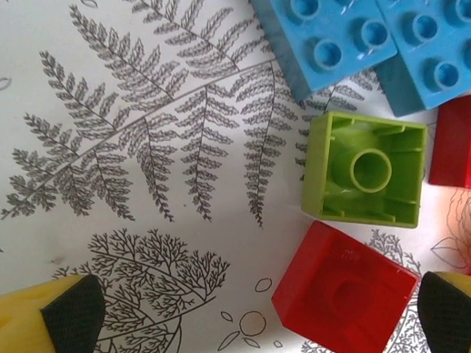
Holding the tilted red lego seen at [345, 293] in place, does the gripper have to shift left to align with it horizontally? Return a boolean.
False
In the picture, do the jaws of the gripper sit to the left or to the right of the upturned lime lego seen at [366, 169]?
Left
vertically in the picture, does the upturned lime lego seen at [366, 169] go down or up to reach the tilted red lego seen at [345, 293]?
Down
